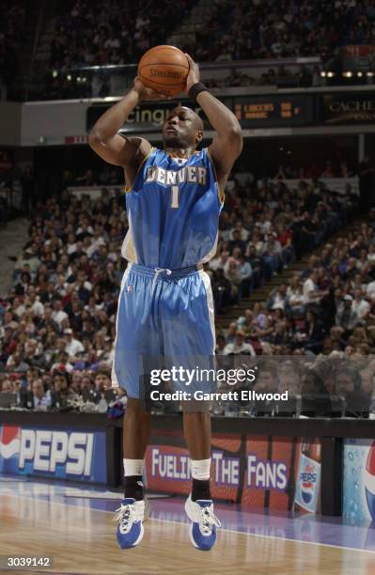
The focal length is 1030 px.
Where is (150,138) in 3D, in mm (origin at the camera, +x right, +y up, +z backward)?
(-857, 3483, -24188)

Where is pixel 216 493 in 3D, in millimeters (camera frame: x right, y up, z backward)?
(324, -2293, -11500)

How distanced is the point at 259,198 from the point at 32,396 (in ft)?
28.9

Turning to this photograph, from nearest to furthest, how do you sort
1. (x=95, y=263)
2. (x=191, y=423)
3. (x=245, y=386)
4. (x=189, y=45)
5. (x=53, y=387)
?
(x=191, y=423), (x=245, y=386), (x=53, y=387), (x=95, y=263), (x=189, y=45)

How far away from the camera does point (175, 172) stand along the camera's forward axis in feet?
19.8

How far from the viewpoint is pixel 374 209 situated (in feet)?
65.7

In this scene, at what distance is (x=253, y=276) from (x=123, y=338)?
12851mm

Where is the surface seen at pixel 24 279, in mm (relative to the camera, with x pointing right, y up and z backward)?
(-3340, 164, -21250)

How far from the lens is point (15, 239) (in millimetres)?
25438

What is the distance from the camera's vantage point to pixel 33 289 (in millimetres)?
20297

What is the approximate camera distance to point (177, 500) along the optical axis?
37.7 ft

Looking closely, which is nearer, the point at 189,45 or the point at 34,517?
the point at 34,517

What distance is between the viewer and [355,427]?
10.2 meters

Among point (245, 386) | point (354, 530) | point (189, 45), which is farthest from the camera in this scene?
point (189, 45)

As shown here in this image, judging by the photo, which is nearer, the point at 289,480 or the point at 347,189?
the point at 289,480

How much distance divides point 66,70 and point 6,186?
13.7ft

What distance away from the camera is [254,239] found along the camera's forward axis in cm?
1908

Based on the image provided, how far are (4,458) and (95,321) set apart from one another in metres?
3.99

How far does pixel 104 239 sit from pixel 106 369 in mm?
7847

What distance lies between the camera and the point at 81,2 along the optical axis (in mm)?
28078

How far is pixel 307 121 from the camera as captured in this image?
21.3 metres

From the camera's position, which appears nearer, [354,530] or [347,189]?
[354,530]

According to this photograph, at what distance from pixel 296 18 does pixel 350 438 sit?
15.4 metres
